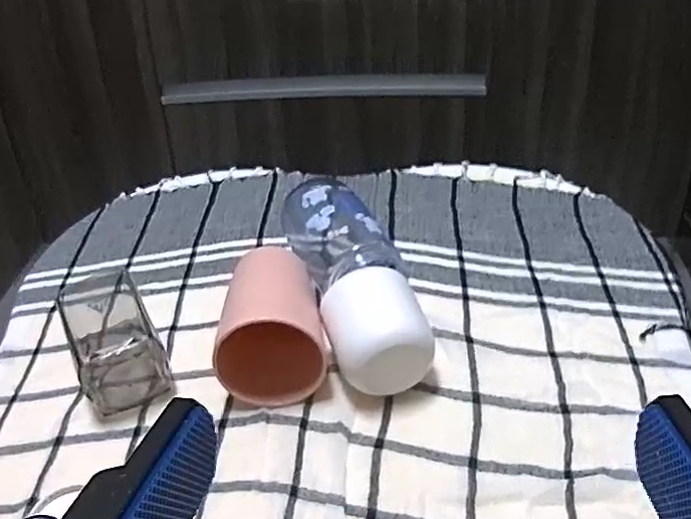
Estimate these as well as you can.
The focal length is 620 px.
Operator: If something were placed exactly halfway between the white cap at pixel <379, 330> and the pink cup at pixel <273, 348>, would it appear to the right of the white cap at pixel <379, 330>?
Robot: no
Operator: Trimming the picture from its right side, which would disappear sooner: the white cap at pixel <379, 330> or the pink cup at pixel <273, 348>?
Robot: the white cap
